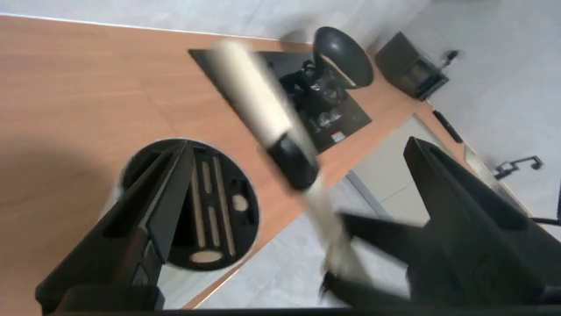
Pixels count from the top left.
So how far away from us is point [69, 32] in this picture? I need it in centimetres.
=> 55.1 centimetres
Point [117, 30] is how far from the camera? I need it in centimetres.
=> 63.5 centimetres
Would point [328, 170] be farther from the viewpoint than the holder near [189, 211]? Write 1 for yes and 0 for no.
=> 1
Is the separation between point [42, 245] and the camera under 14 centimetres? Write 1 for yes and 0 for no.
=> 0
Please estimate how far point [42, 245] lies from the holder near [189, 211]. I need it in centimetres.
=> 22.0 centimetres
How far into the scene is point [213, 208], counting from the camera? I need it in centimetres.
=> 27.5 centimetres
